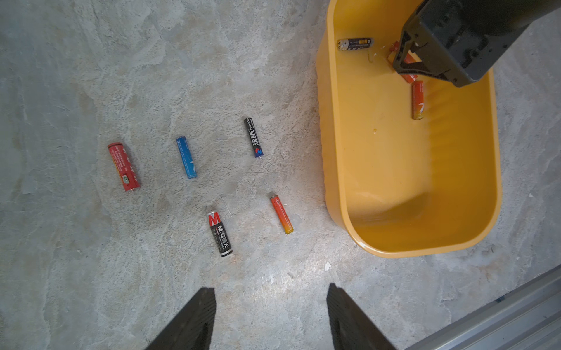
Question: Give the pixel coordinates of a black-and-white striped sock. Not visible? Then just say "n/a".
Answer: n/a

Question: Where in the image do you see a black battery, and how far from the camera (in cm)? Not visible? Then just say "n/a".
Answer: (355, 43), 23.0 centimetres

